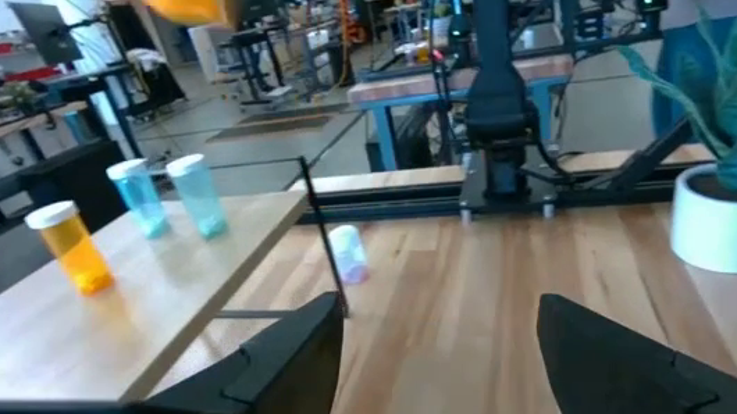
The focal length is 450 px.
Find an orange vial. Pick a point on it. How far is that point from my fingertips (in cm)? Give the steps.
Where the fingertips would meet: pixel (451, 315), depth ≈ 11.0 cm
Orange vial: pixel (54, 220), depth ≈ 29.4 cm
Forward = object depth - fingertip depth = 29.4 - 11.0 = 18.4 cm
Right of the fingertips ≈ -24.4 cm
Down from the fingertips ≈ -3.0 cm
Total distance = √(forward² + right² + down²) = √(18.4² + (-24.4)² + (-3.0)²) = 30.7 cm
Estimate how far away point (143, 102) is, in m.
4.445
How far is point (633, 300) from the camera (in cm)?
42.6
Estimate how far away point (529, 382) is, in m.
0.365
